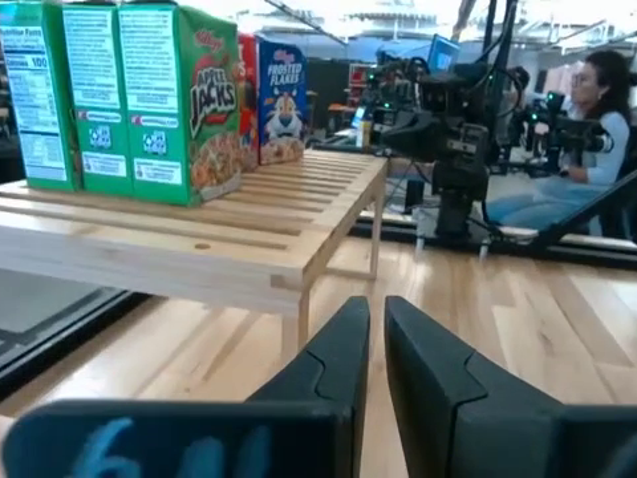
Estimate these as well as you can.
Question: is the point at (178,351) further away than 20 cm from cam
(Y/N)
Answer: Y

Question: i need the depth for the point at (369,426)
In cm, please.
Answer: 32.9

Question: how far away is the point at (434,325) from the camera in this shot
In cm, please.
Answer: 8.6

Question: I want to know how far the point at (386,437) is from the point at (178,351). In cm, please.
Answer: 21.5

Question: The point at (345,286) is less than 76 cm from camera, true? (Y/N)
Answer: Y

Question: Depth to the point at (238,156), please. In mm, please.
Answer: 334

